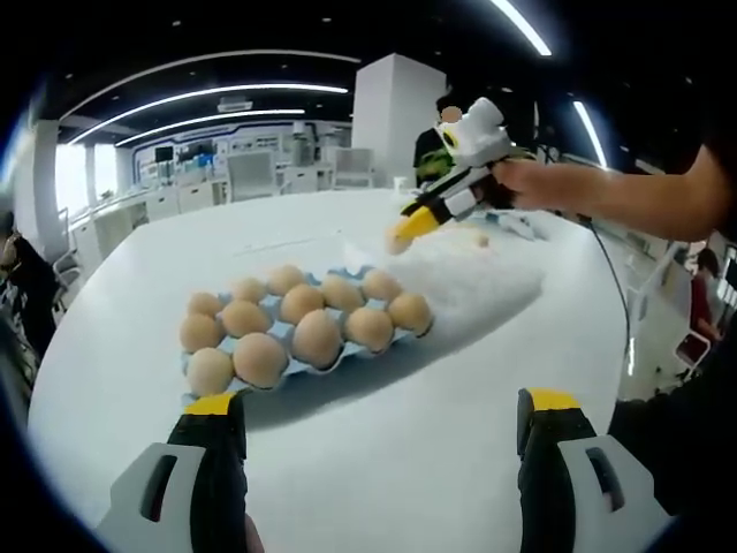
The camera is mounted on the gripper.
Q: If you measured from the camera, how much farther would the point at (434,262) be than the point at (489,318) in mm? Answer in a sentence.
A: Along the optical axis, the point at (434,262) is offset behind the point at (489,318) by 94 mm.
Q: If you measured from the camera, how much farther would the point at (196,194) be than the point at (439,254) in mm? Answer in a sentence.
A: Along the optical axis, the point at (196,194) is offset behind the point at (439,254) by 1453 mm.
Q: Please verify whether the lens is less than 4000 mm from the point at (374,179).
A: Yes.
